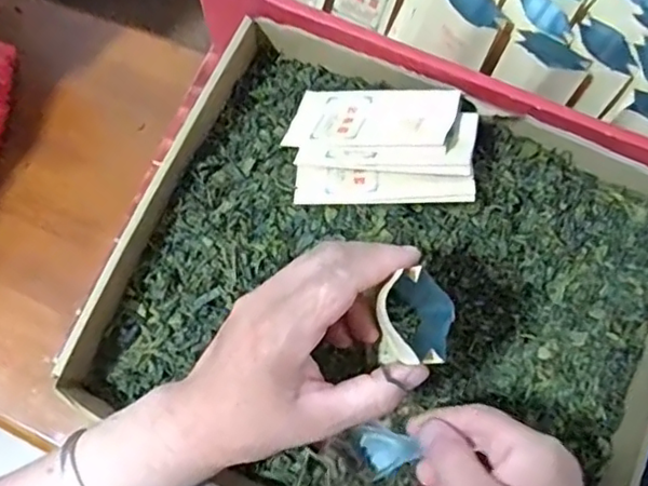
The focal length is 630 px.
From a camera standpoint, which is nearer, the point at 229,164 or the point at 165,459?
the point at 165,459

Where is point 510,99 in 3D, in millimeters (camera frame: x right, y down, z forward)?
(119, -91, 403)

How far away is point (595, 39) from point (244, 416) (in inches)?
12.67

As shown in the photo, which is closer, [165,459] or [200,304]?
[165,459]

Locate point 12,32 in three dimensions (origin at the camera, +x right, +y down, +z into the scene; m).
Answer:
(-0.341, -0.230, 0.692)

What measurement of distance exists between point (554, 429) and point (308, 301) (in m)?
0.198

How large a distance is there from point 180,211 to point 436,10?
8.19 inches

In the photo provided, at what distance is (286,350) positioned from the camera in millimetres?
292

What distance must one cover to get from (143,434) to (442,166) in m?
0.222

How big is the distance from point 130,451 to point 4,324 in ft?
1.134

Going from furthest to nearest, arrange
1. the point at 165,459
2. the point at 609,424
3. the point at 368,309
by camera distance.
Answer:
1. the point at 609,424
2. the point at 368,309
3. the point at 165,459

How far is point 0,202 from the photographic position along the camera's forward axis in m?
0.616

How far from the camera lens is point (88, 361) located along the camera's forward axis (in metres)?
0.387

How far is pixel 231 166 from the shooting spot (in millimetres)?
420

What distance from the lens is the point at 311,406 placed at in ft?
1.008

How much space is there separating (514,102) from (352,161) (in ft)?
0.363

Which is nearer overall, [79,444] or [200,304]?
[79,444]

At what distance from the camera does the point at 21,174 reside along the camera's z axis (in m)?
0.628

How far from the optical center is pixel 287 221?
1.283ft

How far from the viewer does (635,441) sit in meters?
0.362

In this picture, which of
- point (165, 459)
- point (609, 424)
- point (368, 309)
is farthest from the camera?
point (609, 424)

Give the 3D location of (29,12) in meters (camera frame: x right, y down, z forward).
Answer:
(-0.322, -0.253, 0.692)

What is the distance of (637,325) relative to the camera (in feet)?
1.309
